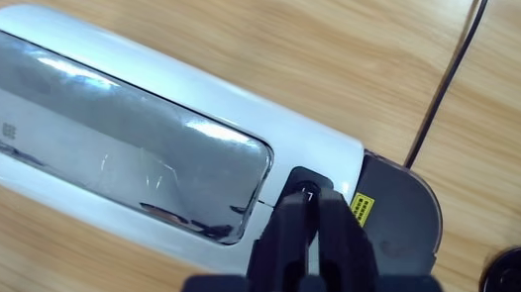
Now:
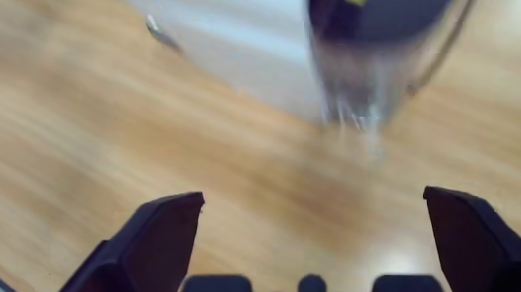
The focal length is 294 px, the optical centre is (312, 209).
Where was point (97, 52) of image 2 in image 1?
hidden
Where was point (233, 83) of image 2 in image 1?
hidden
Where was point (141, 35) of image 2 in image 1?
hidden
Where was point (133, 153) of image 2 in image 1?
[80, 281]
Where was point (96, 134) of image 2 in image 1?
[31, 259]
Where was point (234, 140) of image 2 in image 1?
[197, 265]
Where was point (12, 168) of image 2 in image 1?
out of view
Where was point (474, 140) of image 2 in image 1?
hidden
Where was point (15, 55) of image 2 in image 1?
out of view
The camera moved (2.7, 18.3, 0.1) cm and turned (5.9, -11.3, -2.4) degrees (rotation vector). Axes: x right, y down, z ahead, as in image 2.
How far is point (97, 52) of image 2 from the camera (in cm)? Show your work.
Same point in image 1: hidden, so can't triangulate
Depth by eye ≈ 39.4 cm
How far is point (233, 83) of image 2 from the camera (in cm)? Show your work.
Same point in image 1: hidden, so can't triangulate
Depth by eye ≈ 34.9 cm
